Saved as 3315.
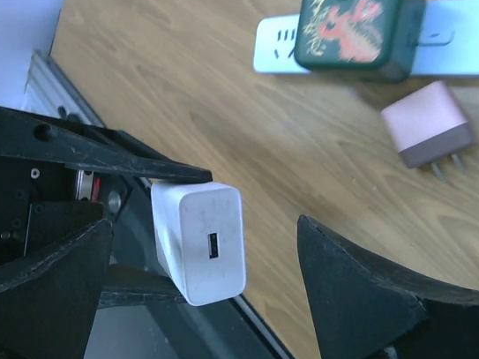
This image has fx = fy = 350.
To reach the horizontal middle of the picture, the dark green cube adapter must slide left.
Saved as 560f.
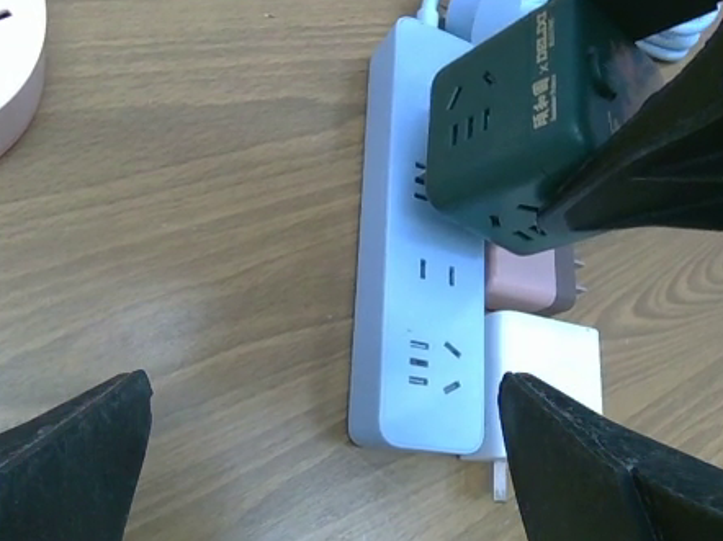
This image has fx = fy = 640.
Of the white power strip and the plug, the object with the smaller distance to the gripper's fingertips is the white power strip.
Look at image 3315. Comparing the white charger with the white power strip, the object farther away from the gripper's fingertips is the white power strip.
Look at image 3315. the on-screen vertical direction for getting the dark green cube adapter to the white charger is down
